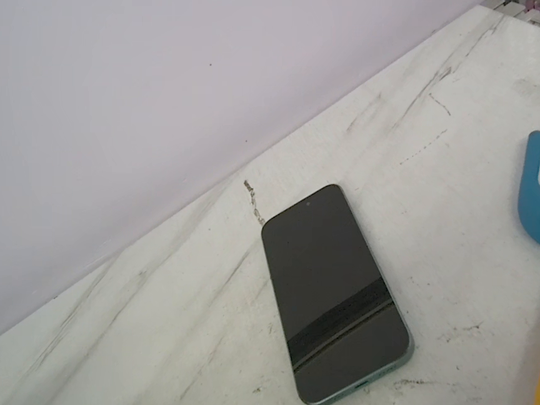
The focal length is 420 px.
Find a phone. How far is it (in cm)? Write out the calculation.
Position in the image: (346, 333)
Edge pixels: (280, 316), (379, 270)
Size in pixels = sqrt((379 - 280)^2 + (316 - 270)^2) = 109 px
True size: about 7.0 cm
Distance from the camera = focal length * true size / size in pixels = 420 * 7.0 / 109 = 27.0 cm
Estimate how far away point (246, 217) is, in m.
0.36
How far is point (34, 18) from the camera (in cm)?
32.0
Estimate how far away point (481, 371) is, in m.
0.21
